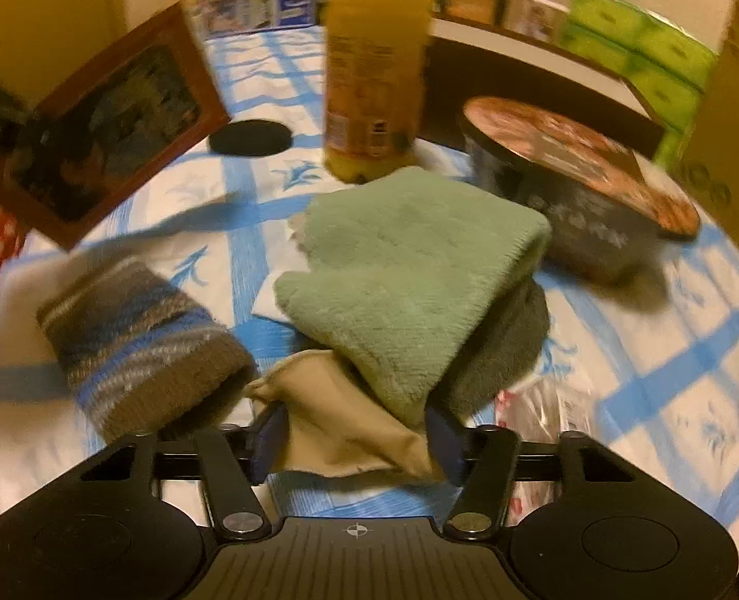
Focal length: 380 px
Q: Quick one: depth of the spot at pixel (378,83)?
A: Estimated at 26.3 cm.
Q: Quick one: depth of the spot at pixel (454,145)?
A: Estimated at 38.5 cm.
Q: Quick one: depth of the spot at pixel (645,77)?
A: Estimated at 42.4 cm.
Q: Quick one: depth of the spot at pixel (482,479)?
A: Estimated at 7.0 cm.
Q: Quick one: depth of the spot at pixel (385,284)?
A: Estimated at 17.8 cm.
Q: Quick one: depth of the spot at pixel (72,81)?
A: Estimated at 13.4 cm.
